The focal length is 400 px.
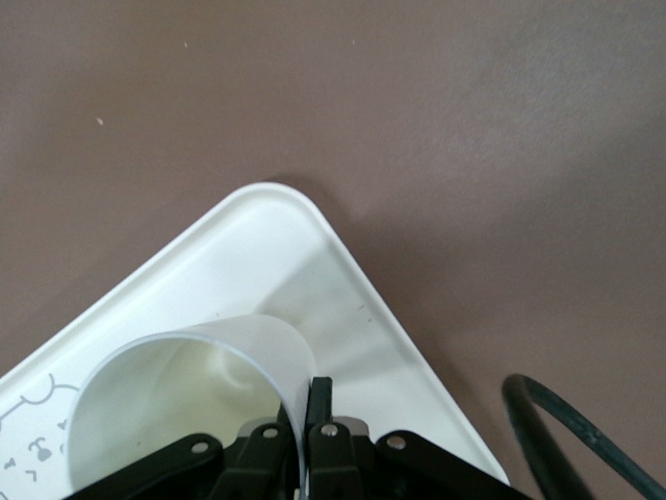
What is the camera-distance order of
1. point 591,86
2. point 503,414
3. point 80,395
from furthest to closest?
1. point 503,414
2. point 591,86
3. point 80,395

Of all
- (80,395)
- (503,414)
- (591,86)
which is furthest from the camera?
(503,414)

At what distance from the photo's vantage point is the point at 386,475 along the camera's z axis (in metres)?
0.106

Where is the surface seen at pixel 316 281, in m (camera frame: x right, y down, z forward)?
(-0.010, 0.016, 0.212)

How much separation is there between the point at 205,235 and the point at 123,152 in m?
0.067

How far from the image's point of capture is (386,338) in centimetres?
21.0

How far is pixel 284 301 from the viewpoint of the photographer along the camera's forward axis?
0.217 meters

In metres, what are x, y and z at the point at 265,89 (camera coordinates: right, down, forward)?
(-0.036, -0.084, 0.207)

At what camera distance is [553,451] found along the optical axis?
7.7 cm

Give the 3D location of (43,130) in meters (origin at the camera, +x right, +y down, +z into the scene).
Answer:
(-0.168, -0.070, 0.230)

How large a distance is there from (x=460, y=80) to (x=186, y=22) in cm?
14.4

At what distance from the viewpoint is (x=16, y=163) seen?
0.770ft

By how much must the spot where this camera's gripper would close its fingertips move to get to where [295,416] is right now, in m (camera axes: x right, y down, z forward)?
(-0.002, -0.007, -0.036)

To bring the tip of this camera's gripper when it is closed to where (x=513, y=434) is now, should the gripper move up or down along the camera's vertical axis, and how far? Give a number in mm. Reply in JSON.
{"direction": "down", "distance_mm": 36}

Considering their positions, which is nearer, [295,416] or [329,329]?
[295,416]

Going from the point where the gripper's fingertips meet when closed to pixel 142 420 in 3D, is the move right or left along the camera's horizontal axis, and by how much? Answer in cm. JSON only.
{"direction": "left", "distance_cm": 6.6}

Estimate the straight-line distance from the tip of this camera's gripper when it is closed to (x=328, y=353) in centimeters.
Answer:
5.3

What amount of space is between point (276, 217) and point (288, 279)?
0.034m

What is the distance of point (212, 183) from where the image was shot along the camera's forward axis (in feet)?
0.714

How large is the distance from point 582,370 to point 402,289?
0.320 ft

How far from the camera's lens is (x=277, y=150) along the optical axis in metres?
0.210

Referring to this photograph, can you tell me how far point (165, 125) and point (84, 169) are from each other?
0.057 meters

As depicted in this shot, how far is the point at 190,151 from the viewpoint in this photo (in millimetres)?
217

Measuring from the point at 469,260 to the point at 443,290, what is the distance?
0.064 feet

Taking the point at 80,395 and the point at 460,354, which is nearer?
the point at 80,395

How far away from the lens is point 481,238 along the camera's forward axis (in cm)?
19.9

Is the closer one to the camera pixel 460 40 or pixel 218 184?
pixel 460 40
